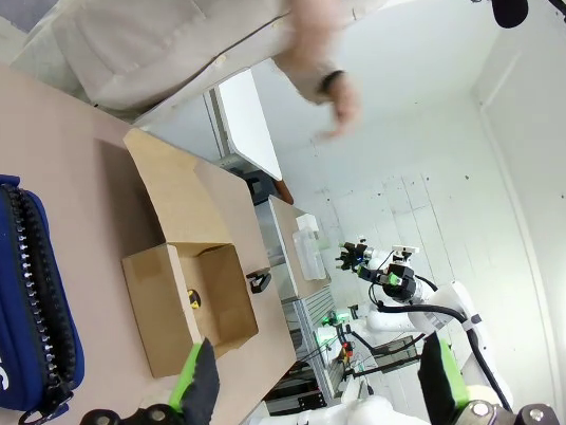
From where the camera sits, does the point at (341, 211) lie nearer than the point at (45, 142)? no
The point at (204, 199) — depth in millimeters? Use a full sentence. The image puts the point at (204, 199) at a depth of 721 mm.
Say whether the point at (507, 62) is located less than 1000 mm from the camera that shot this. no
How far from the camera would you say the box located at (157, 305) is in millimeters? Use a full sentence. The box located at (157, 305) lies at roughly 508 mm from the camera.
The point at (439, 246) — depth in millimeters? Use a full sentence. The distance from the camera to the point at (439, 246) is 3145 mm.
I'd like to know the distance between the box located at (157, 305) and the point at (439, 246). I need it in millimeters. Use a full sentence. The box located at (157, 305) and the point at (439, 246) sit about 3061 mm from each other.
